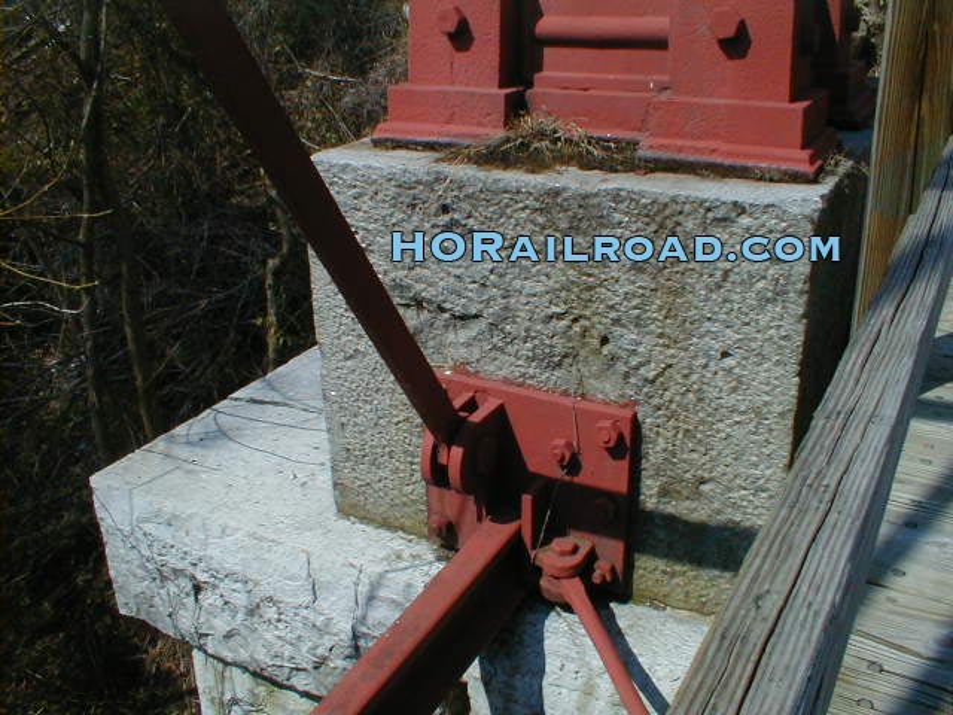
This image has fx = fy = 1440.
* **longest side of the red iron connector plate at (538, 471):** 0.4 m
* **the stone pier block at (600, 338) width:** 0.8 m
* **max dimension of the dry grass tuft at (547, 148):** 0.3 m
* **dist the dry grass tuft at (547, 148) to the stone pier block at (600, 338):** 0.3 m
